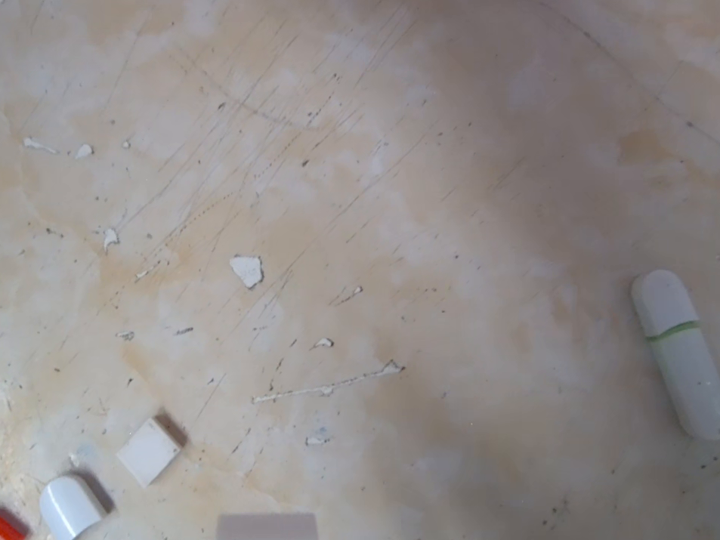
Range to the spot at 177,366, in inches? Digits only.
7.1
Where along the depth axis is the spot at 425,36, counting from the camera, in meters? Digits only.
0.231
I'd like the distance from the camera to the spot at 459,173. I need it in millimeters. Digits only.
220
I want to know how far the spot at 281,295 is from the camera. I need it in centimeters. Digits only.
19.5
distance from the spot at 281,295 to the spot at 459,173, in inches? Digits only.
3.4
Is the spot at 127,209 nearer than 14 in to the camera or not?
yes
